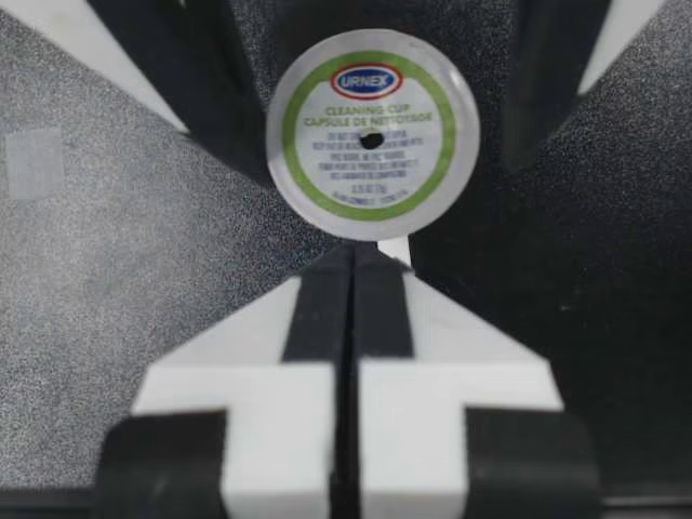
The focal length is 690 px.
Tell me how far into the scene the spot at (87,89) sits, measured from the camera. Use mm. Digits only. 211
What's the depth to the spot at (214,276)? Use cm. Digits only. 20.4
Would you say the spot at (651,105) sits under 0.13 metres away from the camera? no
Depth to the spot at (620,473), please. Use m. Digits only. 0.190
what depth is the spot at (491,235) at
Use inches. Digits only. 7.7
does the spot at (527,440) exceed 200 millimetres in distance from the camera no
